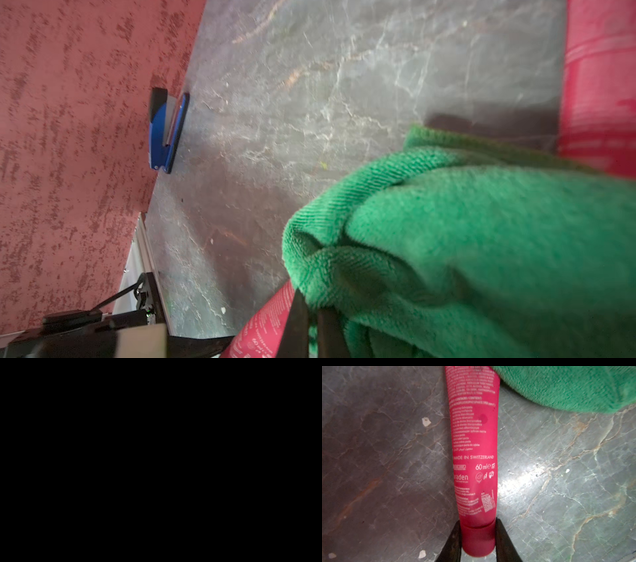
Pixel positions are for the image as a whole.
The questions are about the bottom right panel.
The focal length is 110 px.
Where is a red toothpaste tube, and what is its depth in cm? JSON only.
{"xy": [473, 451], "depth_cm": 7.4}
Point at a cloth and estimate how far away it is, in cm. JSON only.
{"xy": [568, 386], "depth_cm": 8.6}
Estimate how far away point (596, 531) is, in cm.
11.6
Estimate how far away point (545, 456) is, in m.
0.103
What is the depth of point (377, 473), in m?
0.095
